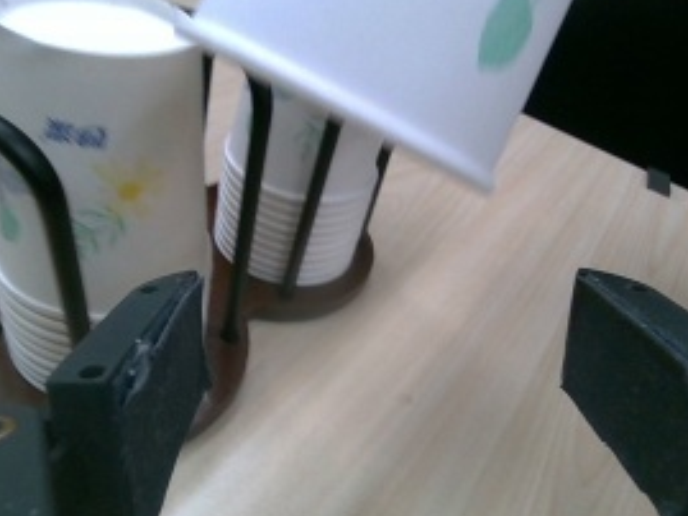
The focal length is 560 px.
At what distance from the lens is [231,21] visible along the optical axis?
3.58 inches

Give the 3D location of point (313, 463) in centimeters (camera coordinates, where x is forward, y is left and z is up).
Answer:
(21.1, 1.2, -7.9)

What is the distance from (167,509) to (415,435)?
103 millimetres

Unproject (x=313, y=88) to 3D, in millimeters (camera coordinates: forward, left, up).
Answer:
(88, 5, 27)

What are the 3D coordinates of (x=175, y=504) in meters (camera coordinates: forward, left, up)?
(0.187, 0.058, -0.085)

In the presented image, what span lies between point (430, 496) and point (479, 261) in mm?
166

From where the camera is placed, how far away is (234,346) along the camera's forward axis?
23.2 centimetres

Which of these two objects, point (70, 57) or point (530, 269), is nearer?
point (70, 57)

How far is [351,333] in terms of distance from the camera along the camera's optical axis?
0.886 ft

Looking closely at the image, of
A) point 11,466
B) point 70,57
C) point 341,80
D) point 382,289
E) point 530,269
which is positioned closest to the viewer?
point 11,466

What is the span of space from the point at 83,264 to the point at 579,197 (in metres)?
0.391

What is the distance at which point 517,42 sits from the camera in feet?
0.312

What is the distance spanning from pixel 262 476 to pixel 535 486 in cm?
11.3

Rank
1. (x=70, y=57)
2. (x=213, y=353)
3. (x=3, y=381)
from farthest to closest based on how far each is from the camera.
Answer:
(x=213, y=353)
(x=3, y=381)
(x=70, y=57)

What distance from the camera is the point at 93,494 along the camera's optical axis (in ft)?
0.221

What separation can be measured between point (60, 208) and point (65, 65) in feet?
0.113

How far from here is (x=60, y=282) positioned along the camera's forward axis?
0.443 feet

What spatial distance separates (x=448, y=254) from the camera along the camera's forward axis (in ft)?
1.119

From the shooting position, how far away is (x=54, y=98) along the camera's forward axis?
5.19 inches

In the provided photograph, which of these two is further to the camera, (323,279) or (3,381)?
(323,279)

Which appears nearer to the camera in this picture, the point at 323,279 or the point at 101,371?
the point at 101,371

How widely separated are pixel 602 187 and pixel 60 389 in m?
0.484

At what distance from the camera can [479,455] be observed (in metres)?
0.233
